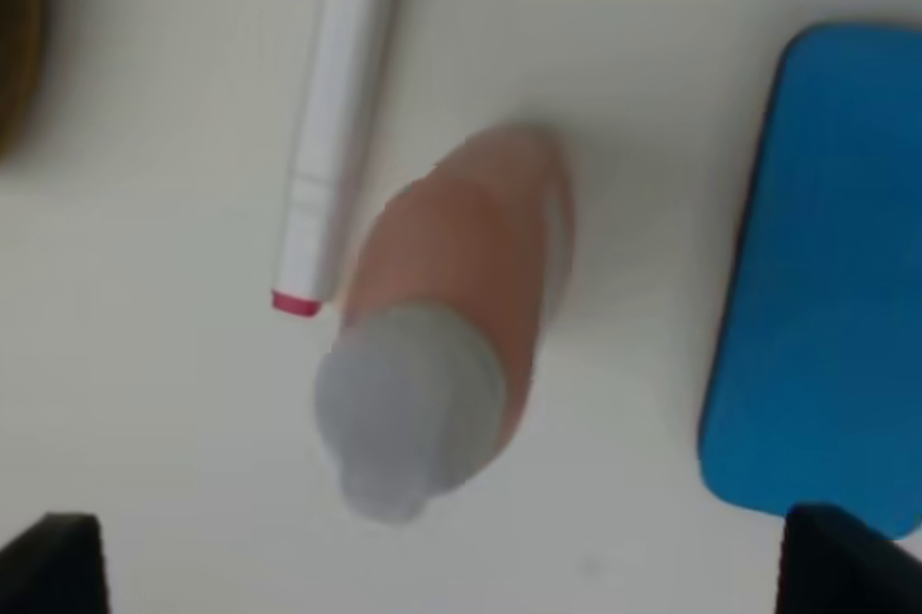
would the white-pink marker seen at x=348, y=84 travel farther from the camera or closer to it on its way to the pink bottle seen at x=454, y=291? Answer in JSON.
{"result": "closer"}
is the blue eraser seen at x=829, y=352 on the left or right of the robot's hand in this shot? Answer in JSON.
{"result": "right"}
Which direction, right or left, gets the blue eraser seen at x=829, y=352 over to the white-pink marker seen at x=348, y=84? Answer in JSON.
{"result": "left"}
Across the image, toward the pink bottle seen at x=454, y=291, which way does the blue eraser seen at x=829, y=352 need to go? Left or right? Answer in JSON.
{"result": "left"}
Quick one: down or up in the image to get the gripper clear of the pink bottle seen at x=454, y=291? Answer in JSON.
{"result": "down"}
The white-pink marker seen at x=348, y=84 won't move. To reach it, does the pink bottle seen at x=454, y=291 go up or down in the image? Answer in JSON.
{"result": "up"}
